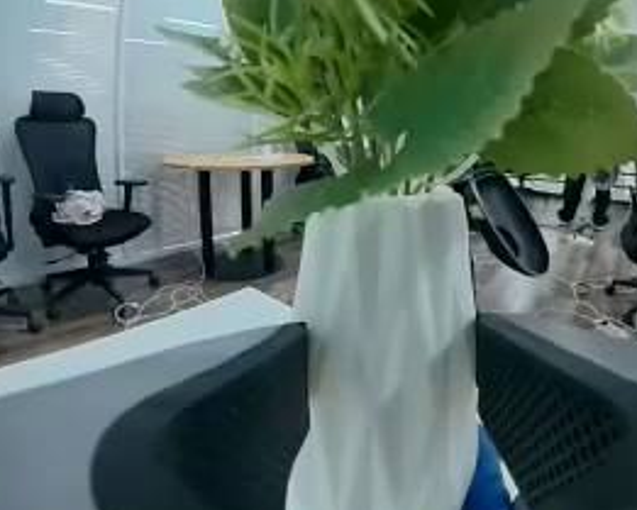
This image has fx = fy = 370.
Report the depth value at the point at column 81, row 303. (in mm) 2010
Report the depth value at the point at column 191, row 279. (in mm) 2407
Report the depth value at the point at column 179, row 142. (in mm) 2631
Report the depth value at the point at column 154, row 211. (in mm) 2682
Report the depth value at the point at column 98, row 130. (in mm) 2205
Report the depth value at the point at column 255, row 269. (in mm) 2565
